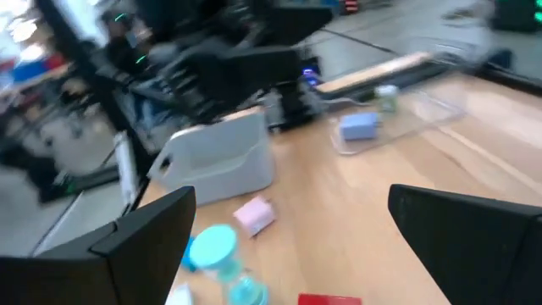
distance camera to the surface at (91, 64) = 52 centimeters
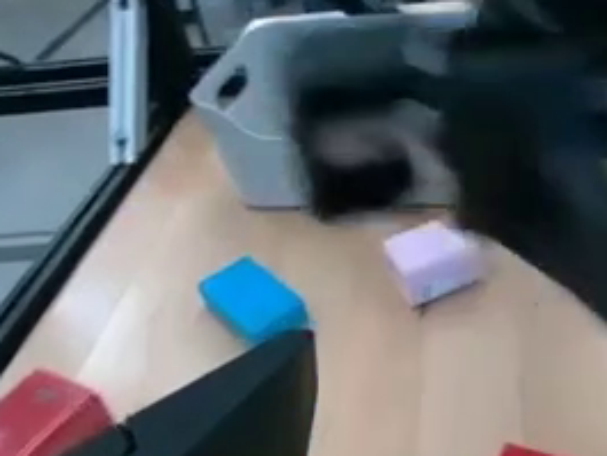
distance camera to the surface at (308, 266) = 46 centimeters
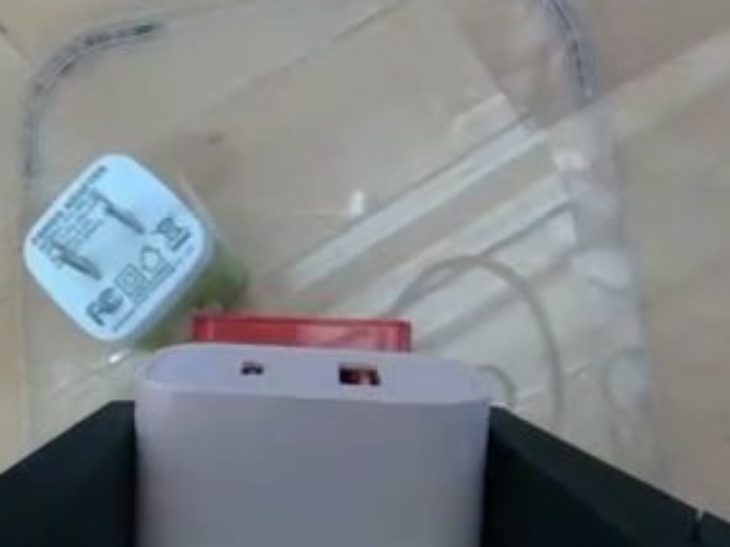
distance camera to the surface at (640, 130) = 20 centimeters
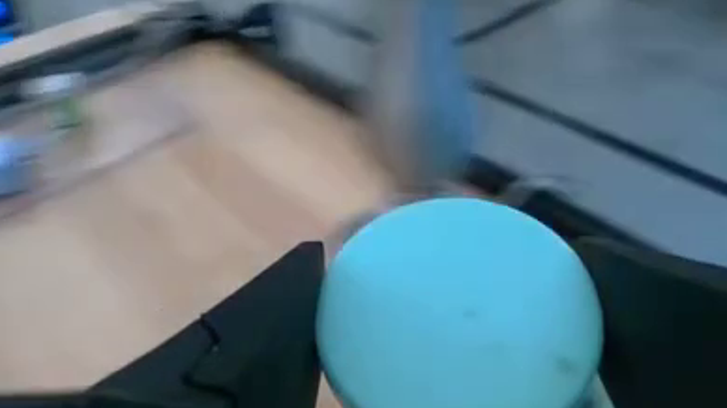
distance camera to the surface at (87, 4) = 324 centimeters
